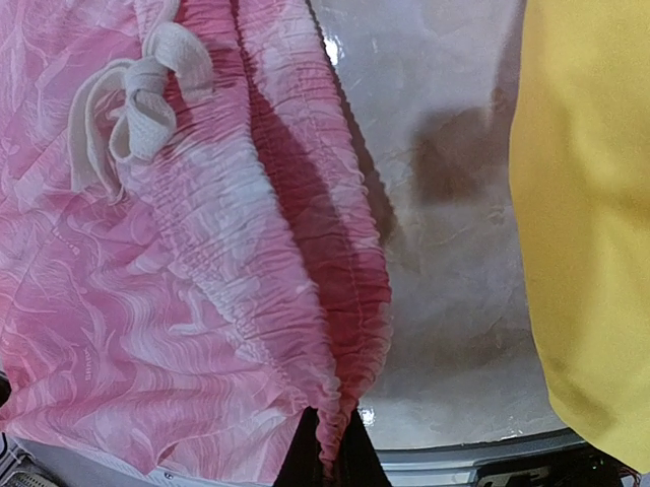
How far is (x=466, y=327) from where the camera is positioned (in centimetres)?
16.3

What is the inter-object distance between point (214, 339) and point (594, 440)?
0.192m

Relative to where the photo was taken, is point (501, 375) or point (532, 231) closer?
point (532, 231)

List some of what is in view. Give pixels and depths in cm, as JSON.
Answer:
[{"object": "white drawstring", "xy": [132, 101], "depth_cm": 13.5}, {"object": "yellow garment", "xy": [589, 203], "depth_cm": 5.4}]

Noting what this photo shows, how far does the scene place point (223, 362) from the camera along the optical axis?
19.5 cm

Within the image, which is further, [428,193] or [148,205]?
[148,205]

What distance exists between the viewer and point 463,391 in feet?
0.591

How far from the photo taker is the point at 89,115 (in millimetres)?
160

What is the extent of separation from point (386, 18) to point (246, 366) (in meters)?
0.191

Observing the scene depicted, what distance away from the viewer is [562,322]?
72 millimetres

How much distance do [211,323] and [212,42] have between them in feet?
0.481

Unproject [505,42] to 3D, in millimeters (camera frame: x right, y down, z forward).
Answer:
(72, -81, 111)

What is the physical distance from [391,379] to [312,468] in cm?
13.2

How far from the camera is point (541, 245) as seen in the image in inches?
2.71

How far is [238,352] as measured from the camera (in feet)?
0.615

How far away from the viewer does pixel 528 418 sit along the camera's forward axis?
0.183 m

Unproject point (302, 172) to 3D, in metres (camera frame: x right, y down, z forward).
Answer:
(-0.010, -0.029, 0.144)

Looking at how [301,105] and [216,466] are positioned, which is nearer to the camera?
[301,105]
